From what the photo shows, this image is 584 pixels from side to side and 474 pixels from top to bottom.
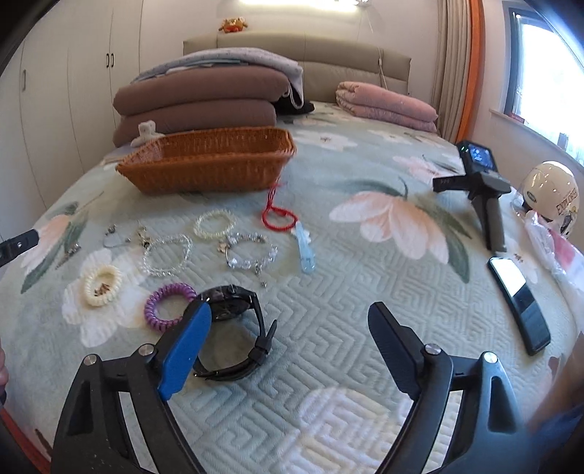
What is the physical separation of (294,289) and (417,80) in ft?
7.82

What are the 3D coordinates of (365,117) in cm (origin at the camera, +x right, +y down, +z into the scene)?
(43.5, -73.2, 111.3)

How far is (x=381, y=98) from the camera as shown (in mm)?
1031

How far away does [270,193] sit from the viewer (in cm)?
31.5

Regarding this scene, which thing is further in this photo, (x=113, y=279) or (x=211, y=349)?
(x=113, y=279)

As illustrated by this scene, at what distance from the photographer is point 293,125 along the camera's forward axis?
0.73 m

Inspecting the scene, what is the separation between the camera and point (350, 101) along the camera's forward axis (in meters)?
1.14

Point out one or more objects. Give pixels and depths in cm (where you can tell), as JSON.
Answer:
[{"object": "wicker basket", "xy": [208, 164], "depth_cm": 27.2}, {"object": "black watch", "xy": [237, 328], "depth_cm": 16.5}, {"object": "purple coil band", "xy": [168, 306]}, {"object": "helmet", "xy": [553, 195]}]

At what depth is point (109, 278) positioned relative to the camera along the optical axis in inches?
7.20

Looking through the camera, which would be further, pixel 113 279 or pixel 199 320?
pixel 113 279

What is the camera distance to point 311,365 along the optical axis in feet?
0.48

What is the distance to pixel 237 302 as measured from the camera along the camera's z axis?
0.15m

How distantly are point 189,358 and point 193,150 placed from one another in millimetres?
434

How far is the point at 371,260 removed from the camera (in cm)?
23.1

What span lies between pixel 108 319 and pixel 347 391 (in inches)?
8.48

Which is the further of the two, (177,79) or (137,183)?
(177,79)

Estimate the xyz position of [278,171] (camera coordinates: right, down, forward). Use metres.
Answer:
(-0.018, -0.100, 0.306)

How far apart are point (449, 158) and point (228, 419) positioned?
1000 mm
